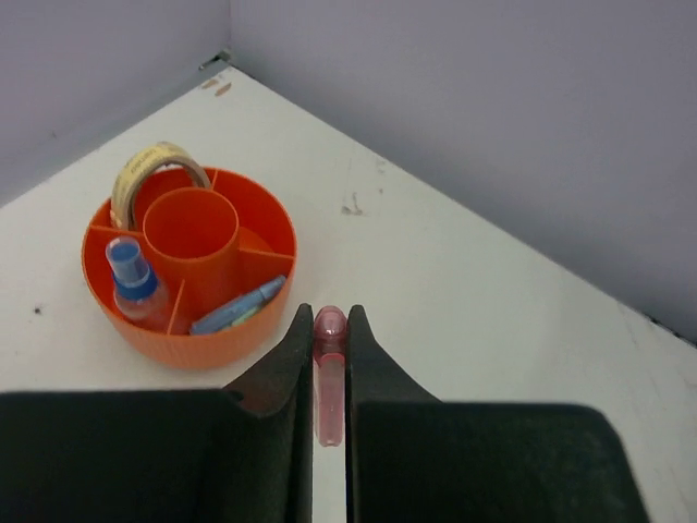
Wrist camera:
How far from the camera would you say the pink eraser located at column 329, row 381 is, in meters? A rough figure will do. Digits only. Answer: 0.13
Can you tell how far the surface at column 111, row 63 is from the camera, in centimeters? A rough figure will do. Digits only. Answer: 45
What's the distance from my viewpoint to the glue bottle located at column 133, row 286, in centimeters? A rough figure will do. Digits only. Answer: 24
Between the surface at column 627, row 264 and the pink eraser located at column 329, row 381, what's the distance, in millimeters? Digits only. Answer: 492
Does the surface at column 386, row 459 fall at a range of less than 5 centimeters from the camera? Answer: Yes
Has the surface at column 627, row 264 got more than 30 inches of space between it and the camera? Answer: No
